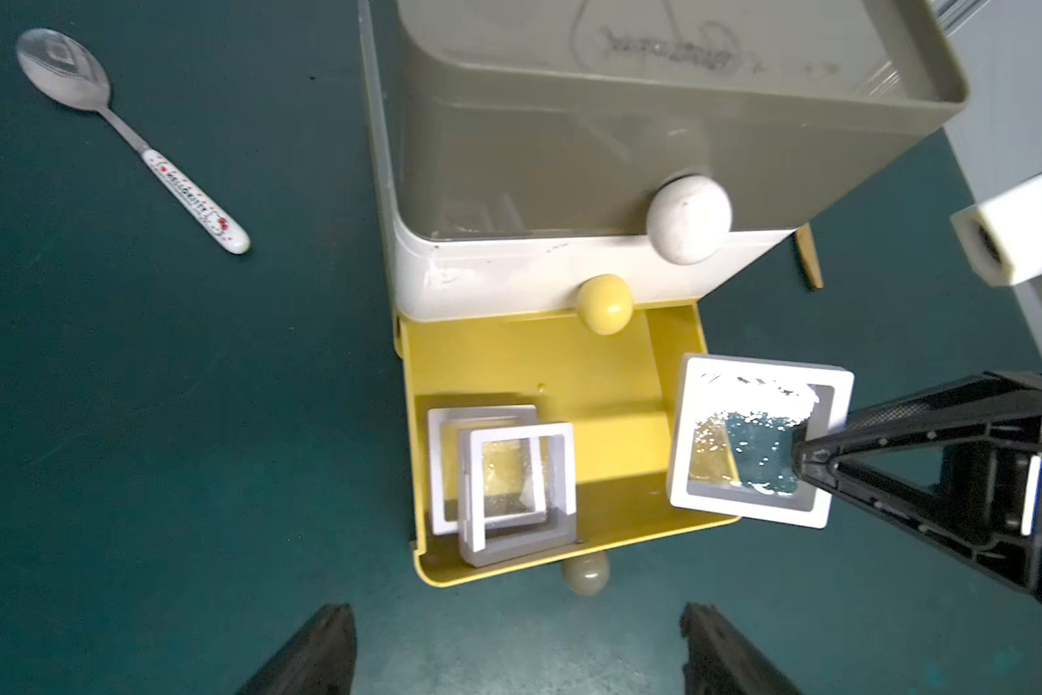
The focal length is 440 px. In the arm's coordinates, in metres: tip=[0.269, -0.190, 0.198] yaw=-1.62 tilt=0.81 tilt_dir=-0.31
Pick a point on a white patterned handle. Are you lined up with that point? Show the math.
White patterned handle: pixel (220, 225)
Going straight down, the gripper lands at: (452, 579)
Gap right in the picture ≈ -0.148 m
Gap up in the picture ≈ 0.194 m
Picture right, in the arm's axes = (cos(yaw), sin(yaw)) = (cos(-1.62), sin(-1.62)) = (-0.049, -0.999)
Picture up, in the arm's axes = (-sin(yaw), cos(yaw)) = (0.999, -0.049)
Move = gap right * picture right + gap up * picture up = -0.148 * (-0.049, -0.999) + 0.194 * (0.999, -0.049) = (0.201, 0.138) m
New position = tip + move = (0.269, -0.190) + (0.201, 0.138) = (0.470, -0.052) m
Distance to move = sqrt(0.201^2 + 0.138^2) = 0.244 m
Lined up (within 0.02 m)? 0.244 >= 0.02, so no
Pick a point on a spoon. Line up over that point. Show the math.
Spoon: pixel (62, 68)
Going straight down, the gripper lands at: (452, 579)
Gap right in the picture ≈ -0.246 m
Gap up in the picture ≈ 0.277 m
Picture right, in the arm's axes = (cos(yaw), sin(yaw)) = (cos(-1.62), sin(-1.62)) = (-0.049, -0.999)
Picture up, in the arm's axes = (-sin(yaw), cos(yaw)) = (0.999, -0.049)
Move = gap right * picture right + gap up * picture up = -0.246 * (-0.049, -0.999) + 0.277 * (0.999, -0.049) = (0.289, 0.232) m
New position = tip + move = (0.269, -0.190) + (0.289, 0.232) = (0.558, 0.042) m
Distance to move = sqrt(0.289^2 + 0.232^2) = 0.371 m
Lined up to begin with (within 0.02 m)? 0.371 >= 0.02, so no
